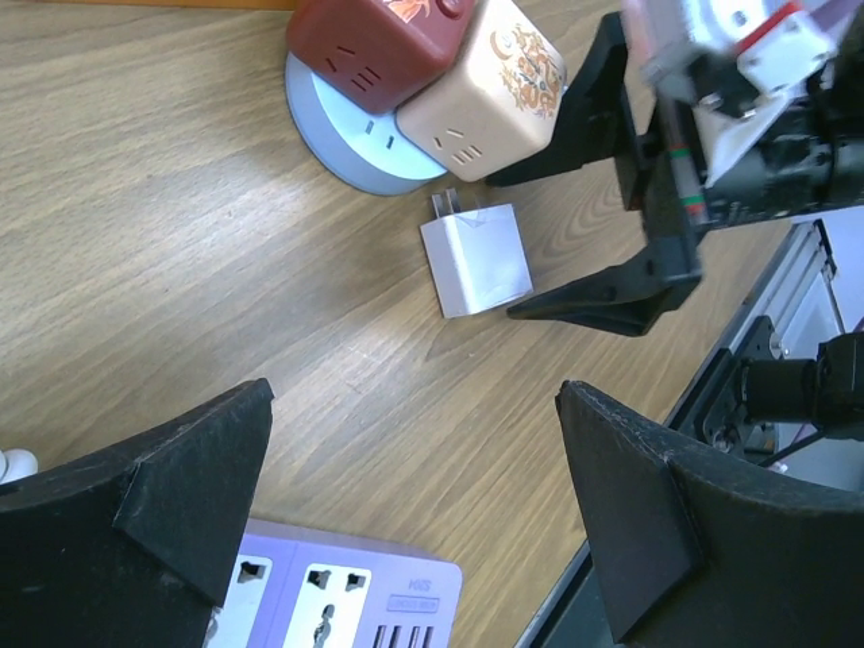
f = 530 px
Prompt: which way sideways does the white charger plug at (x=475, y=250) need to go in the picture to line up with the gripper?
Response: left

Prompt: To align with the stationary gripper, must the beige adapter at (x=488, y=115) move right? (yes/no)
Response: No

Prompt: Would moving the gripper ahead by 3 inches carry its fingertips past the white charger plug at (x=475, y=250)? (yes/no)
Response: No

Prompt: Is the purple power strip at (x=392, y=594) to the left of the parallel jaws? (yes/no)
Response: Yes

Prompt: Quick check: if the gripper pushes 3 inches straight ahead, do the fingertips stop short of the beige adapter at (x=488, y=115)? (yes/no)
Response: Yes

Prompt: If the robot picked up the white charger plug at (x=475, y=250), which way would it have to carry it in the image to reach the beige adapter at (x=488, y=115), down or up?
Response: up

